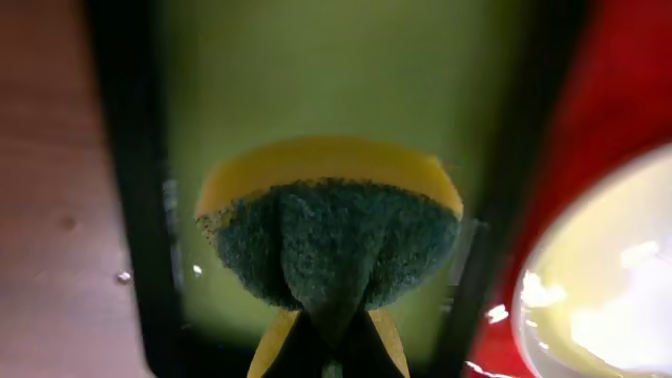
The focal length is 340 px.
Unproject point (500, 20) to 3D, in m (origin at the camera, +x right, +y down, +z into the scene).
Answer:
(0.071, -0.074, 0.148)

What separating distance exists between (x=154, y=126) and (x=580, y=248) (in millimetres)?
239

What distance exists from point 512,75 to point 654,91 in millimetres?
64

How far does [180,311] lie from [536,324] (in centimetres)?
23.1

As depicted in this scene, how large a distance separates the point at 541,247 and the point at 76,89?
0.27 meters

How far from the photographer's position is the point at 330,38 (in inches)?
6.28

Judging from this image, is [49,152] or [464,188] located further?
[49,152]

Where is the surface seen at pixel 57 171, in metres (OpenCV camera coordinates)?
(-0.176, -0.012, 0.212)

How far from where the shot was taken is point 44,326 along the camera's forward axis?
0.27 m

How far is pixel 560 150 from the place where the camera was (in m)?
0.17

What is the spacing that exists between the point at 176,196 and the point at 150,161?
0.03 metres

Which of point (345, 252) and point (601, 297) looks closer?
point (345, 252)

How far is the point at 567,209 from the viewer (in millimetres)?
177

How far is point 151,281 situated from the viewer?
0.663 feet

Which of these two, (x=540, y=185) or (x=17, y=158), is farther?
(x=17, y=158)

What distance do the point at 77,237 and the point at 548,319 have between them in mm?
310

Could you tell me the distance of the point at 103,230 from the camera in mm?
226

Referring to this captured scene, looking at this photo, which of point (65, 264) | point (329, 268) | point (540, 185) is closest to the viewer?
point (329, 268)

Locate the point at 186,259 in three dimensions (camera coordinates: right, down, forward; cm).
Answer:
(-9.8, 4.5, 22.0)

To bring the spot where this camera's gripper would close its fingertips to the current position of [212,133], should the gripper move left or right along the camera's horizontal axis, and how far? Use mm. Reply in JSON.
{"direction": "left", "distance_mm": 67}

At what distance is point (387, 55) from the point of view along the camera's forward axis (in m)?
0.16

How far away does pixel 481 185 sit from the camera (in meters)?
0.18

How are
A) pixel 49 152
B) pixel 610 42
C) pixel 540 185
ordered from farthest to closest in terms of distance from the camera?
pixel 49 152, pixel 540 185, pixel 610 42

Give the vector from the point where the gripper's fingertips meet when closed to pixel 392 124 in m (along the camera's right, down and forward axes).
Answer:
(0.029, -0.067, 0.076)

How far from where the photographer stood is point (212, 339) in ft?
0.80

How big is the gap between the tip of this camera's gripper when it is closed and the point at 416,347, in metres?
0.16

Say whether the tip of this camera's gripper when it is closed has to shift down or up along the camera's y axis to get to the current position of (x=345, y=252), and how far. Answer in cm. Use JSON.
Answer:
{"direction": "up", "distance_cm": 1.9}
